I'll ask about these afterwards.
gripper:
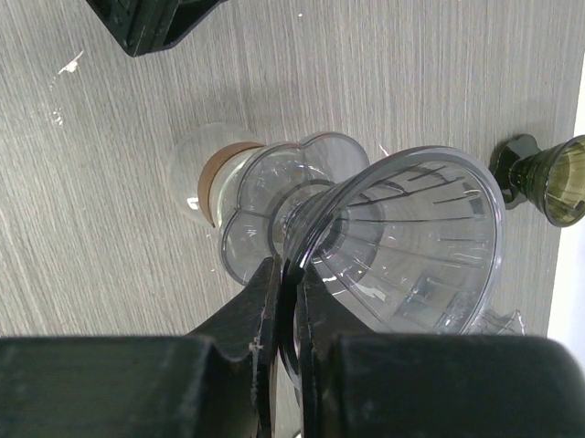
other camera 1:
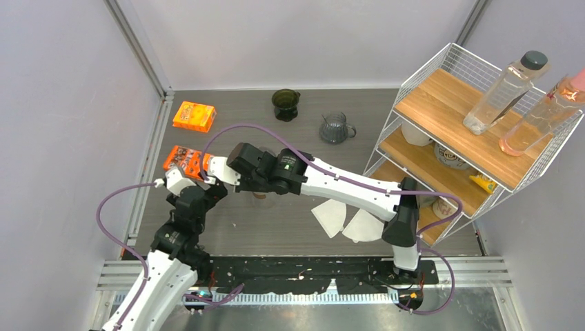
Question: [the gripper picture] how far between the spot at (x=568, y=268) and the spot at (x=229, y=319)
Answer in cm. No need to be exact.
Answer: I'd say 70 cm.

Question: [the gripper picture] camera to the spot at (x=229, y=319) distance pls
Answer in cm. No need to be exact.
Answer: I'd estimate 9 cm.

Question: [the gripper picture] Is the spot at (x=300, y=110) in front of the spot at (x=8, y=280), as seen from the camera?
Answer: no

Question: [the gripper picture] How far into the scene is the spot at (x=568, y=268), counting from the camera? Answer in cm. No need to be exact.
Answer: Maybe 62 cm.

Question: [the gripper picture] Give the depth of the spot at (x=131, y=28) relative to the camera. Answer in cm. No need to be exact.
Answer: About 13 cm.

